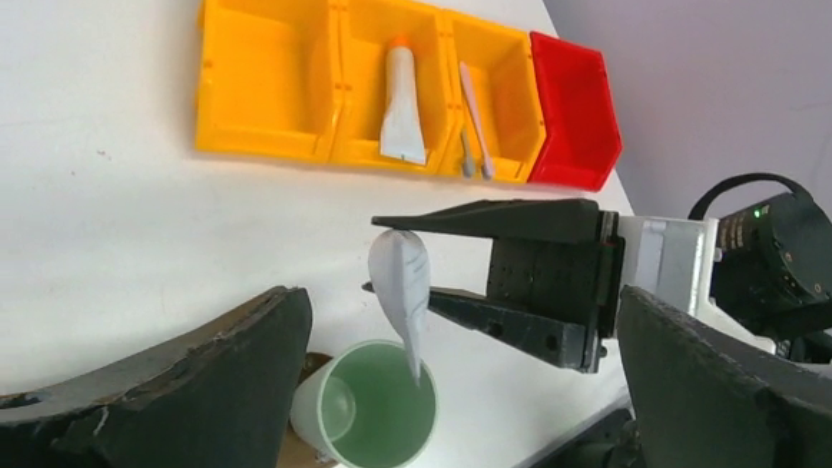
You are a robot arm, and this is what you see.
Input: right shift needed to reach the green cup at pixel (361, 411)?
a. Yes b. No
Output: b
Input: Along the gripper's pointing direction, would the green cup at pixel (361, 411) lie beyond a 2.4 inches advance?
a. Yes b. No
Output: a
